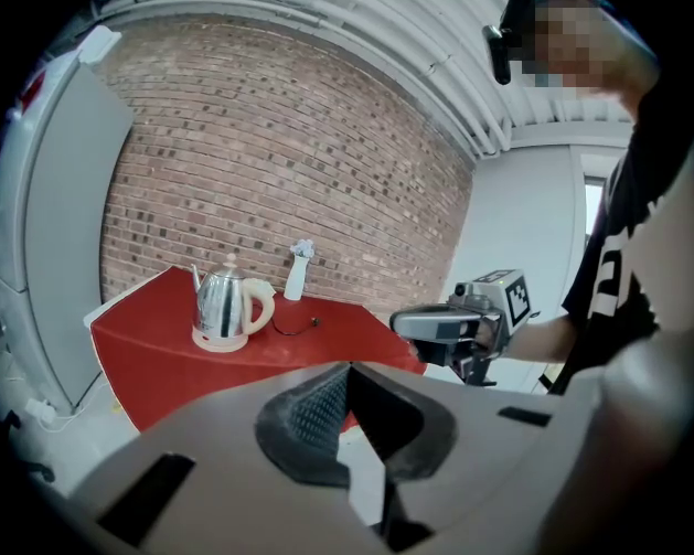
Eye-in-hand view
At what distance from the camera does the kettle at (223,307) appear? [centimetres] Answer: 34.1 cm
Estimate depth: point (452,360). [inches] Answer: 7.8 in
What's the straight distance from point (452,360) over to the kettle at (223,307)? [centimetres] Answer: 47.0 cm
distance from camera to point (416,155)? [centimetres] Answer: 109.2 cm
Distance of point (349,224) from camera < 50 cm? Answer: no
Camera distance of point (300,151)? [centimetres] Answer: 78.5 cm
